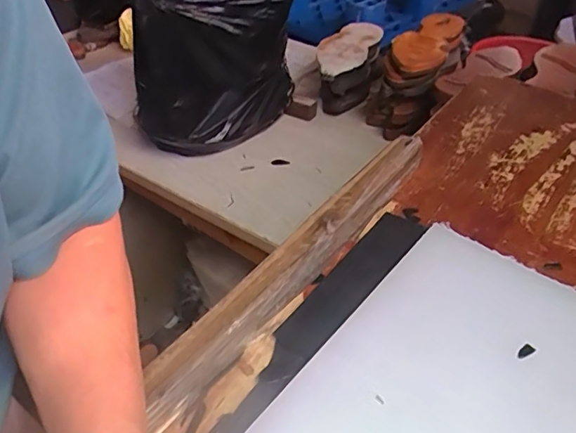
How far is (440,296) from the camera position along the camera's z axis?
0.426 meters

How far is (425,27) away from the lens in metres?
1.135

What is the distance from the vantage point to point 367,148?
99.5cm

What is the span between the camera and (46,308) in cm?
31.4

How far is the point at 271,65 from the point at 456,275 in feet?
2.047

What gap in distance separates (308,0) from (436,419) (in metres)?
1.575

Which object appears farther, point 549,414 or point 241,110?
point 241,110

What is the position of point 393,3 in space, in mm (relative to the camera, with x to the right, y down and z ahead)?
(367, -742, 1781)

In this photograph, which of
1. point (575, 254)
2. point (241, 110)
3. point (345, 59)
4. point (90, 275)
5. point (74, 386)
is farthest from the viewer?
point (345, 59)

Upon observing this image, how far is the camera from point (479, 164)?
62.1cm

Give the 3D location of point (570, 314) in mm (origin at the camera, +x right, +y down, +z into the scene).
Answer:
(228, 79, 412)

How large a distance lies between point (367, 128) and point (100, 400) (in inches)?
34.14

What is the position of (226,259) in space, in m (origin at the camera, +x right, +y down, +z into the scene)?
(-0.159, 0.112, 1.322)

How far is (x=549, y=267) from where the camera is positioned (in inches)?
19.06

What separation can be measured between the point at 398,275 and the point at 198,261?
983 mm

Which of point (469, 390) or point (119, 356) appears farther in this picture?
point (469, 390)

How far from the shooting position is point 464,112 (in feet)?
2.410

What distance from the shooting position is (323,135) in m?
1.046

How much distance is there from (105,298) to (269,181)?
1.943 feet

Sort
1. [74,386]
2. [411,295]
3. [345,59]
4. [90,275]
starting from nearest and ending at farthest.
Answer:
[74,386], [90,275], [411,295], [345,59]

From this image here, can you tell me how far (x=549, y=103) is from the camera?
0.714 m

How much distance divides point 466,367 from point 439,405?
0.132 feet
